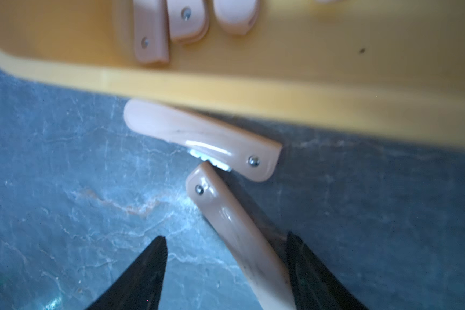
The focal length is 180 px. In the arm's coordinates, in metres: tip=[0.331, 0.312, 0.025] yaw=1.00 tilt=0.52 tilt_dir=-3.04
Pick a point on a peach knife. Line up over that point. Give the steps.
Peach knife: pixel (217, 205)
Going straight down, the gripper lands at: (229, 240)
Offset right in the image: about -0.007 m
Offset up in the image: about 0.018 m
Image right, in the arm's axes = (cos(yaw), sin(yaw)) = (cos(1.00), sin(1.00)) = (0.540, 0.841)
Image up, in the arm's axes = (-sin(yaw), cos(yaw)) = (-0.841, 0.540)
Move = offset right * image right + offset up * image up = -0.007 * (0.540, 0.841) + 0.018 * (-0.841, 0.540) = (-0.019, 0.004) m
Target = tip + move = (0.331, 0.312) + (-0.019, 0.004) = (0.312, 0.316) m
Distance to move = sqrt((-0.019)^2 + 0.004^2) = 0.019 m
Lined up before moving (within 0.02 m)? 0.019 < 0.02, so yes
